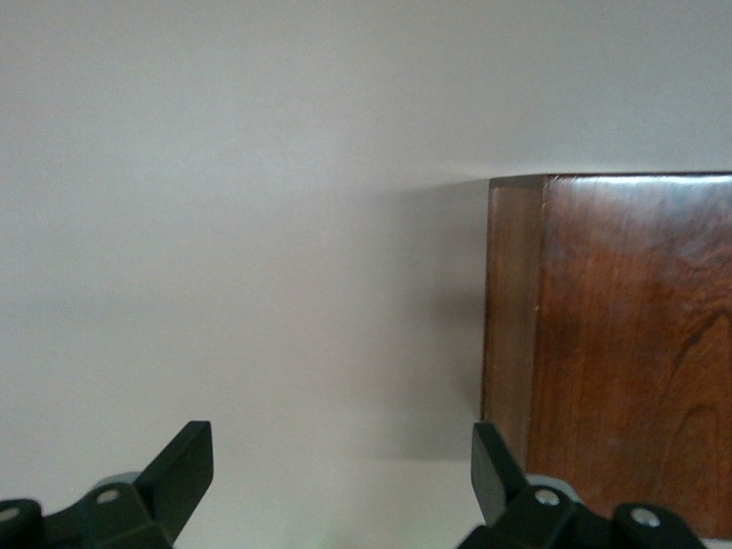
[request] How far is the surface at (368, 348) from where the picture was taken?
a: 62.3 centimetres b: 123.6 centimetres
[reply] a
[request] Which is nearer to the camera, would you say: the surface at (708, 432) or the surface at (89, 129)?
a: the surface at (708, 432) b: the surface at (89, 129)
[reply] a
[request] the depth at the surface at (118, 233)?
a: 38.7 centimetres b: 61.0 centimetres
[reply] b
